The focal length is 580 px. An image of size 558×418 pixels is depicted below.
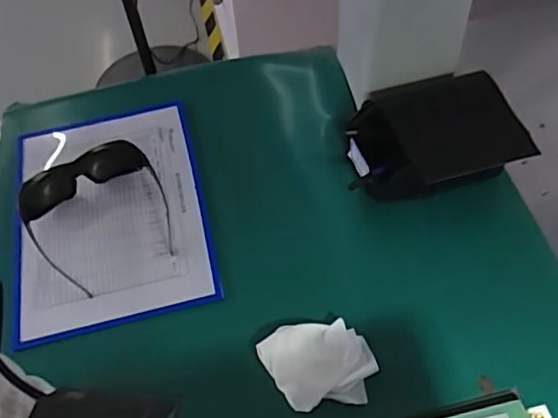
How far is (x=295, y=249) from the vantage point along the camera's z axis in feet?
2.196

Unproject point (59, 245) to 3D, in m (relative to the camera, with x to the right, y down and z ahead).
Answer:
(-0.256, 0.042, 0.680)

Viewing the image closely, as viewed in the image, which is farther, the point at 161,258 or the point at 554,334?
the point at 161,258

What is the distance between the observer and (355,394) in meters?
0.555

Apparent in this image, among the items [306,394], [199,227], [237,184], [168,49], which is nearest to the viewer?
[306,394]

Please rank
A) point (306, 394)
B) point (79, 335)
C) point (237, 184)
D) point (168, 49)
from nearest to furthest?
point (306, 394) < point (79, 335) < point (237, 184) < point (168, 49)

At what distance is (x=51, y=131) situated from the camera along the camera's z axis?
78.5 cm

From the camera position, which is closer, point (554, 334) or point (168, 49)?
point (554, 334)

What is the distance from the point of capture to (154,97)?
82.0 cm

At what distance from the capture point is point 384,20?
0.672 m

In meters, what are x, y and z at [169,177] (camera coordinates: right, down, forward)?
(-0.135, -0.040, 0.722)

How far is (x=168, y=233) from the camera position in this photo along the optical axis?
0.675 m

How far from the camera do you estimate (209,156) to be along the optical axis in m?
0.789

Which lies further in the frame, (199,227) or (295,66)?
(295,66)

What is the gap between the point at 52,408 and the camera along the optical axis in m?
0.302

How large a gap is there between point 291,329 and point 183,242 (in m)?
0.167

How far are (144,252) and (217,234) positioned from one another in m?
0.092

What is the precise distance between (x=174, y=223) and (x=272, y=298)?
14.9cm

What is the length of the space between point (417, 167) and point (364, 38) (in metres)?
0.180

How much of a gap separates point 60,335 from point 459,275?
0.419m

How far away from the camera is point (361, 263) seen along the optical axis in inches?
25.01

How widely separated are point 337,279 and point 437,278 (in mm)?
104

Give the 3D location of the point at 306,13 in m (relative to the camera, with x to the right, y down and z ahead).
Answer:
(0.070, -0.499, 1.487)
